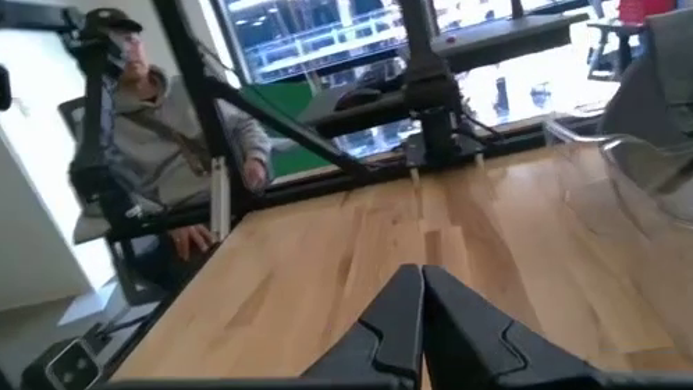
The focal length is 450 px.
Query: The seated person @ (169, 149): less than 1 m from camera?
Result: no
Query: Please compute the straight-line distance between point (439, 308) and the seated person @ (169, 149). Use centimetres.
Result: Approximately 171.7 cm.
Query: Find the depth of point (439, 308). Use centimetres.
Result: Maybe 8.2 cm.
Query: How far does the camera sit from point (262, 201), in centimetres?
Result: 81.7 cm.
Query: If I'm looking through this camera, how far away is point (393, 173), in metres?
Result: I'd say 0.765 m.
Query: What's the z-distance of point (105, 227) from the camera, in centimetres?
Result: Point (105, 227) sits about 93.3 cm away.
